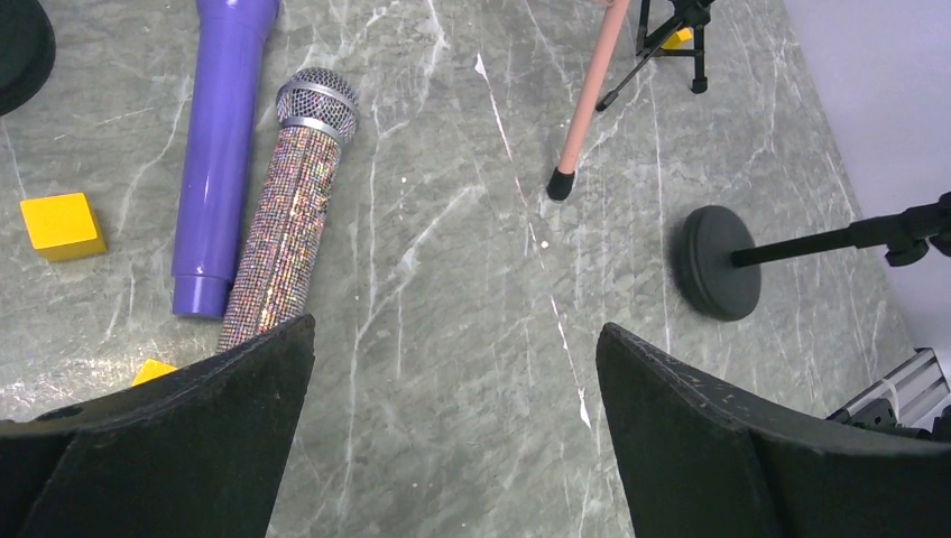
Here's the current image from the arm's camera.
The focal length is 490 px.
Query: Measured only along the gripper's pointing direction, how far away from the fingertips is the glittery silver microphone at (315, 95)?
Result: That'd be 17.8 centimetres.
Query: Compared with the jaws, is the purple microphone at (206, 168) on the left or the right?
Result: Left for the purple microphone at (206, 168).
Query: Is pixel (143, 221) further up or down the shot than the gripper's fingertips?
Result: In the shot, pixel (143, 221) appears further up.
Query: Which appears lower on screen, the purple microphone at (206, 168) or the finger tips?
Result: The finger tips are lower in the image.
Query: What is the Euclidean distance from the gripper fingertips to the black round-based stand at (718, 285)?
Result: The gap is 38.1 centimetres.
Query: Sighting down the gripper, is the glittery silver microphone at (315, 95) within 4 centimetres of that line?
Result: nope
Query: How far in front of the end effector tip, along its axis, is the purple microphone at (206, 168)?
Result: 12.8 centimetres or so.
